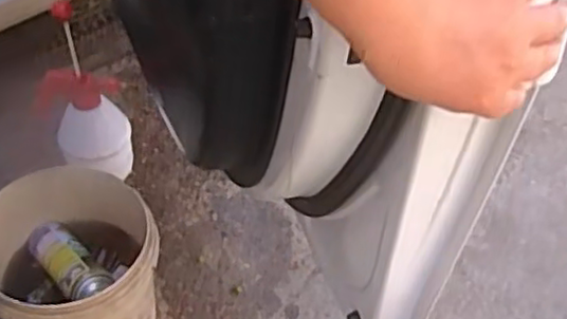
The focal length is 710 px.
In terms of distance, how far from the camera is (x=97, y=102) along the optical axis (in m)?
1.17

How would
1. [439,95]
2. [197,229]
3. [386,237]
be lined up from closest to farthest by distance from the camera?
[439,95] → [386,237] → [197,229]

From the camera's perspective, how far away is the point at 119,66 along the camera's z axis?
1.60 m

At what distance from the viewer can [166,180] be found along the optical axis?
4.562 feet

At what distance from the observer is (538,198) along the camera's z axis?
1.38m

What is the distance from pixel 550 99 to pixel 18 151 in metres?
1.11

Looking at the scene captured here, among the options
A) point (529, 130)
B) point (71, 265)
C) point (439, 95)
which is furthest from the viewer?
point (529, 130)

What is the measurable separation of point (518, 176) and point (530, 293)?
28.0cm

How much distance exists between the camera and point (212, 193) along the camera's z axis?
1.38m

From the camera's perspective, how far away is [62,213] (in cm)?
107.4

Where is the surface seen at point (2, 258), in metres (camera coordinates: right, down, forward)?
(-0.428, 0.151, 1.052)

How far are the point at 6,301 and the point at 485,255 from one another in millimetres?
815

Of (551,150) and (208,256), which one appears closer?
(208,256)

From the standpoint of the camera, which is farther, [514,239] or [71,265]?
[514,239]

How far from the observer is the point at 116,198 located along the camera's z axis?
1076mm

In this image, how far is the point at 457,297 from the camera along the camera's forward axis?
1222 mm

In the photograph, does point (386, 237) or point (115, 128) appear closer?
point (386, 237)

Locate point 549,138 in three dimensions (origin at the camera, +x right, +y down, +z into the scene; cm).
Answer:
(54.1, -4.1, 148.7)

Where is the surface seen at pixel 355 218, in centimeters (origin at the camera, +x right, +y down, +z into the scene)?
(7.5, 6.1, 73.7)

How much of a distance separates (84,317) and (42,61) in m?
0.77

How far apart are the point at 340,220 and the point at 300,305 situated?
0.49 meters

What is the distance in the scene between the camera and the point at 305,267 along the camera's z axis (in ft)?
4.18

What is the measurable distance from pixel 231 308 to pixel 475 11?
921 mm
